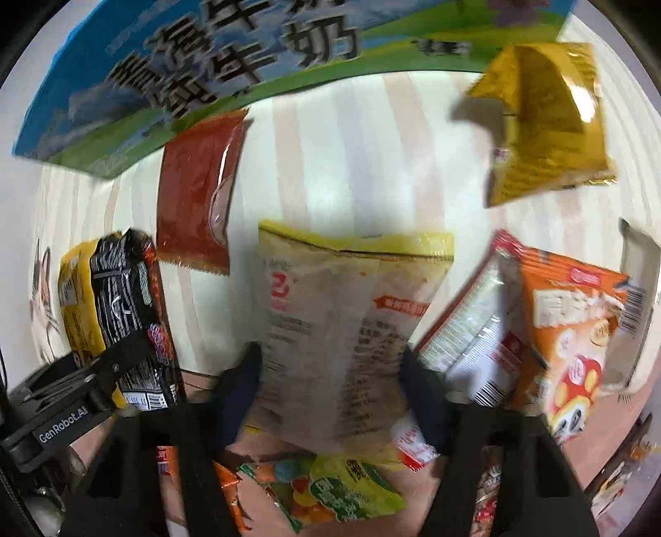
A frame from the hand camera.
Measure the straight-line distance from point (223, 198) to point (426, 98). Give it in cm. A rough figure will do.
Straight-line distance, point (223, 198) to point (426, 98): 10 centimetres.
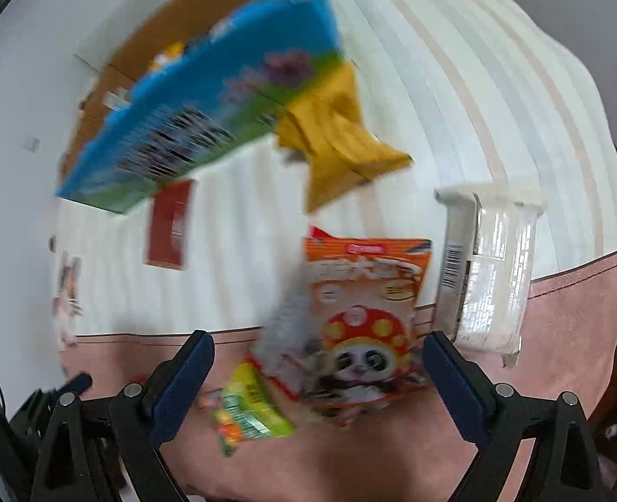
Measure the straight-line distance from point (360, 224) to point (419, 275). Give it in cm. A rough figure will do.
Straight-line distance, point (360, 224) to point (419, 275): 6 centimetres.
